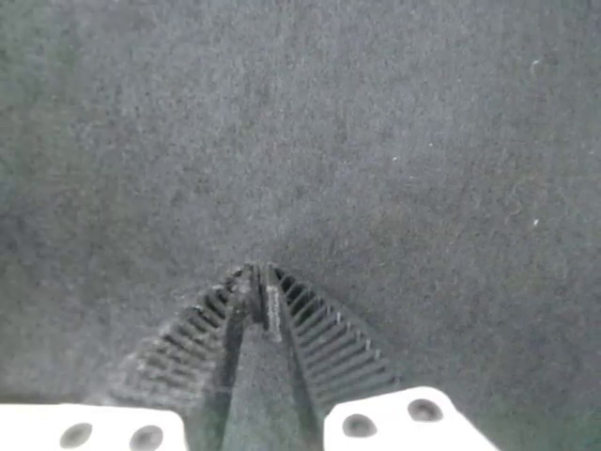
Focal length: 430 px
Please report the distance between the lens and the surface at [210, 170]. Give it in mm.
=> 128 mm.
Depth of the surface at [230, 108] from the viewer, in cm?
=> 12.6 cm.
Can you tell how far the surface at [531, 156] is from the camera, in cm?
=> 13.1 cm.
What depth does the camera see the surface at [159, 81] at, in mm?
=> 125 mm.
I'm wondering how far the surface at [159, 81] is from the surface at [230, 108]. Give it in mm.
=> 22 mm.
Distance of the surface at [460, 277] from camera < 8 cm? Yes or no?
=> No.
